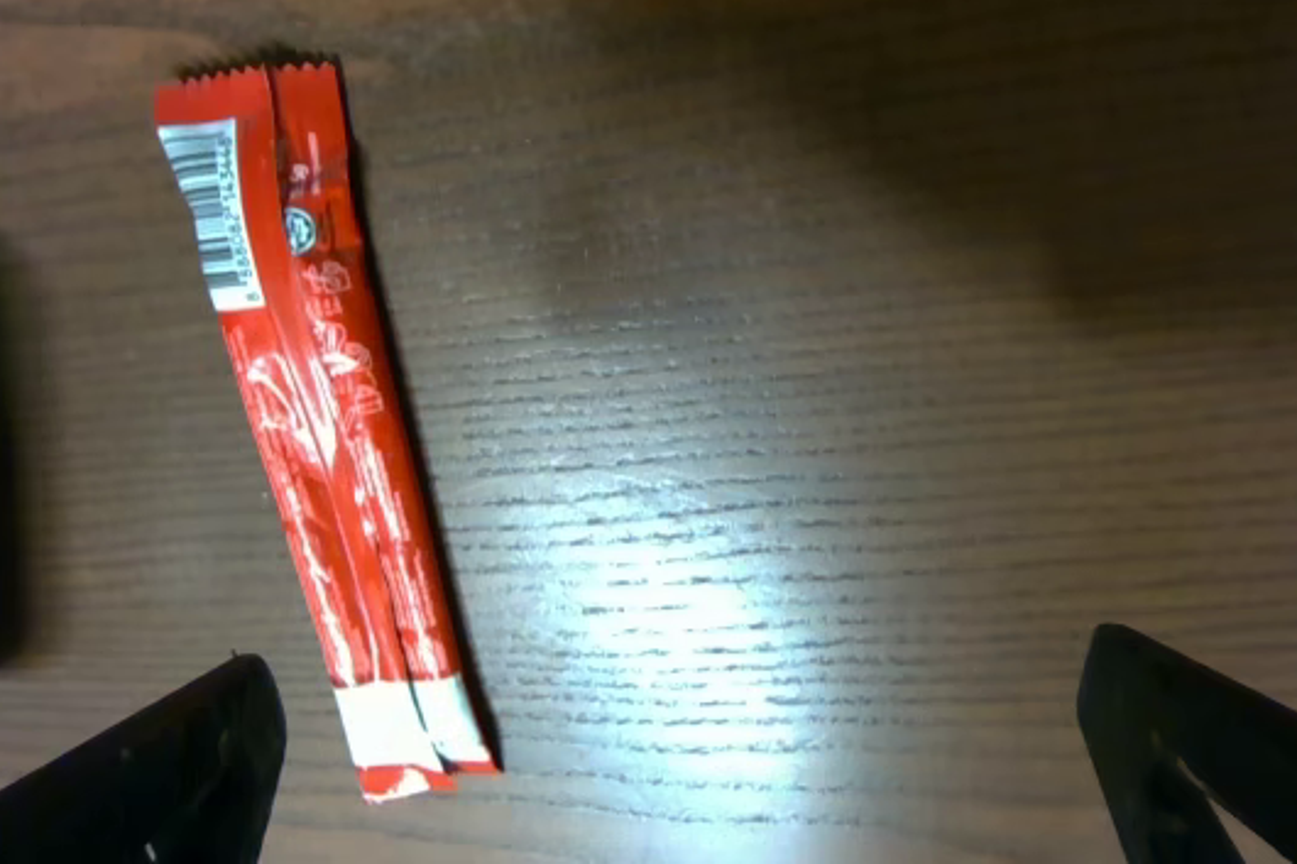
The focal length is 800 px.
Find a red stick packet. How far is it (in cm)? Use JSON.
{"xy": [253, 126], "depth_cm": 13.6}
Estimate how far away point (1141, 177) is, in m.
0.13
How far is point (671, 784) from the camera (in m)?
0.18
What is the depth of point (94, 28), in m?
0.14
